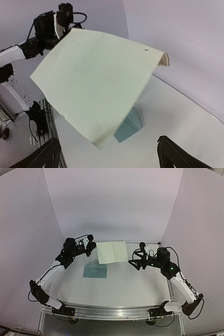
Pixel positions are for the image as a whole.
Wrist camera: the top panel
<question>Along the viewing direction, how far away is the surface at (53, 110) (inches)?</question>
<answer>About 28.0 in from the camera.</answer>
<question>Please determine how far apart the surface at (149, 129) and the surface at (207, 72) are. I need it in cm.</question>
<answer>That's roughly 38.4 cm.</answer>
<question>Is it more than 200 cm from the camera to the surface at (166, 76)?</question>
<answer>no</answer>
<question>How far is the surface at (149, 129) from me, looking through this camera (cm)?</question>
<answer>About 50.1 cm from the camera.</answer>
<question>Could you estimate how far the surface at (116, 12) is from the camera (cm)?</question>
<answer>Its depth is about 72.6 cm.</answer>
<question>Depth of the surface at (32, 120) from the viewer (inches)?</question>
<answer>25.5 in from the camera.</answer>
